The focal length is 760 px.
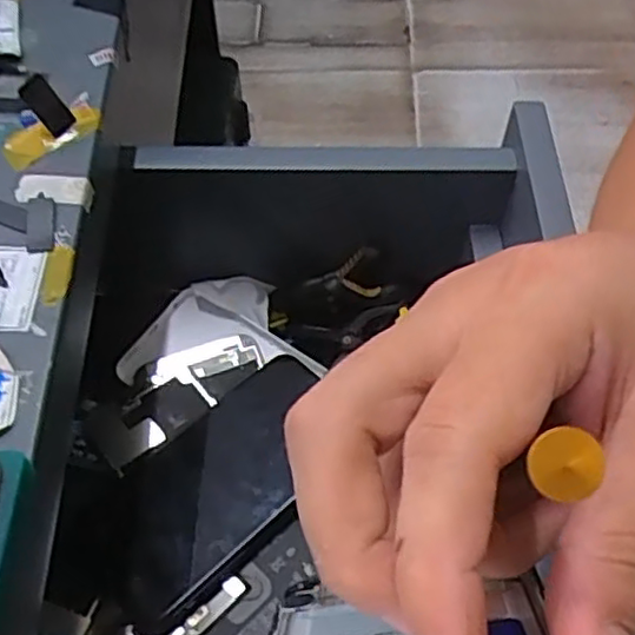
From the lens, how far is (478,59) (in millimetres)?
1549

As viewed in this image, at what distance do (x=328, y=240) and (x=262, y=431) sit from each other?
124mm

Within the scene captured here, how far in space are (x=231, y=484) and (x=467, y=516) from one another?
0.847ft

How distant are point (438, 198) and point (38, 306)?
0.747ft

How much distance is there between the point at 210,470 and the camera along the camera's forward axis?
1.296 feet

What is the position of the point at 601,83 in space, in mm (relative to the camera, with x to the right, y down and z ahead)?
(547, -449, 1490)

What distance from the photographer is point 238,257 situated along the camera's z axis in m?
0.469

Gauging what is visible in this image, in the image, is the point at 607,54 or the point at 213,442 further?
the point at 607,54

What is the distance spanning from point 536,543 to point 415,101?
138.9cm

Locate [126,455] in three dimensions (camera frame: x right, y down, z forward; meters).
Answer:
(-0.104, 0.075, 0.412)

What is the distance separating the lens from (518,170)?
406 millimetres

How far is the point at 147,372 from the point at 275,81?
1211mm

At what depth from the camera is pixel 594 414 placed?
0.579 feet

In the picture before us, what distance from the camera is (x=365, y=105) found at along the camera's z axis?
146.1 cm

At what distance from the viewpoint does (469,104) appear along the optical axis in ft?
4.881

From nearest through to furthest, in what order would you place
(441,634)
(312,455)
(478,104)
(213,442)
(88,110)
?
1. (441,634)
2. (312,455)
3. (88,110)
4. (213,442)
5. (478,104)

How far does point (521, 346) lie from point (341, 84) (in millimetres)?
1424

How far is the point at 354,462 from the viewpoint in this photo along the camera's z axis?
161mm

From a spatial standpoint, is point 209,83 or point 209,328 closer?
point 209,328

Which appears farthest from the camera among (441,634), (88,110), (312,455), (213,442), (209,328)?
(209,328)

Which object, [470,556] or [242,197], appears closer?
[470,556]

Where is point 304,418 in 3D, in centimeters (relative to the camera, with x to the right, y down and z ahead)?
(-0.3, 2.2, 16.5)

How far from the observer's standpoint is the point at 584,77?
1.508 meters
